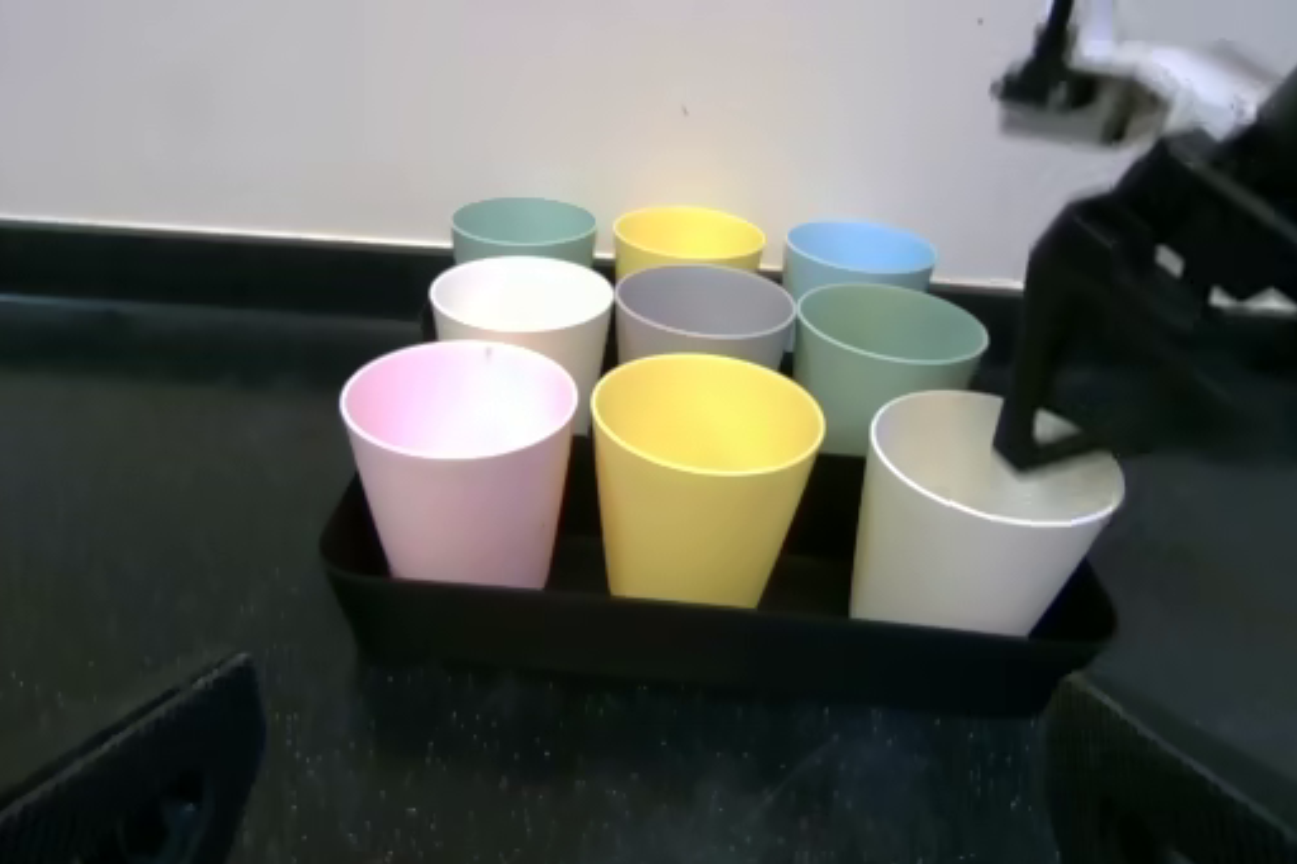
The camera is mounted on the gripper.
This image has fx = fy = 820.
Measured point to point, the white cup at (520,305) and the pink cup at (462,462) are 14 cm apart.
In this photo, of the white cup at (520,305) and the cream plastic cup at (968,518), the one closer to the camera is the cream plastic cup.
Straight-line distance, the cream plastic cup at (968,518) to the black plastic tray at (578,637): 13 cm.
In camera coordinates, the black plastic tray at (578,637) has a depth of 27 cm.
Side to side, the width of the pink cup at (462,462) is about 7 cm.
